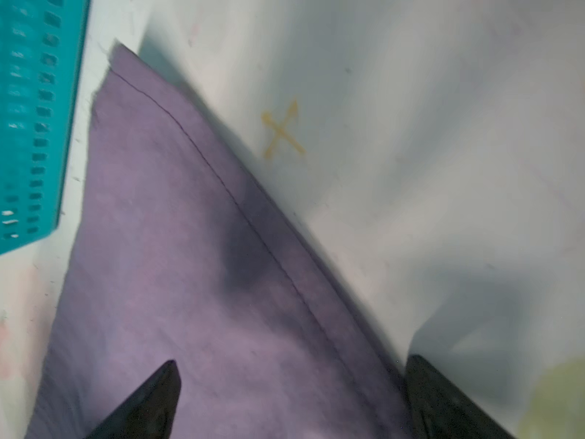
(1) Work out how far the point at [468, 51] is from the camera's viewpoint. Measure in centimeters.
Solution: Looks like 8.0cm.
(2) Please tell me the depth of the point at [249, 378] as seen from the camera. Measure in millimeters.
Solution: I'd estimate 127mm.
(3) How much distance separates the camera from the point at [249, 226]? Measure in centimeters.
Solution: Roughly 12.1cm.
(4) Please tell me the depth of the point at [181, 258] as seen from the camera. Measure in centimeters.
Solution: 13.3cm from the camera.
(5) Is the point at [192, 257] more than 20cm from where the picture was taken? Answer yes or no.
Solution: No
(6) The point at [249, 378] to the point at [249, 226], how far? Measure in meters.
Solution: Around 0.075m, point to point.
